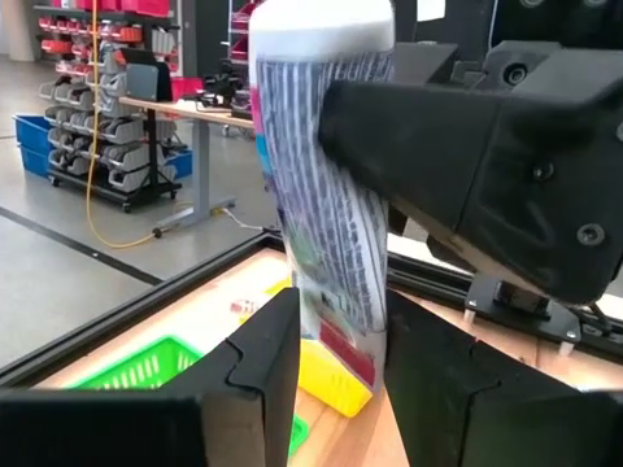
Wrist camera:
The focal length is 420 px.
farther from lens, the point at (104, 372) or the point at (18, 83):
the point at (18, 83)
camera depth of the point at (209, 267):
0.55 m
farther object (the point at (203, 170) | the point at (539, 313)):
the point at (203, 170)
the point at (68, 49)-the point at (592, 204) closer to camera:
the point at (592, 204)
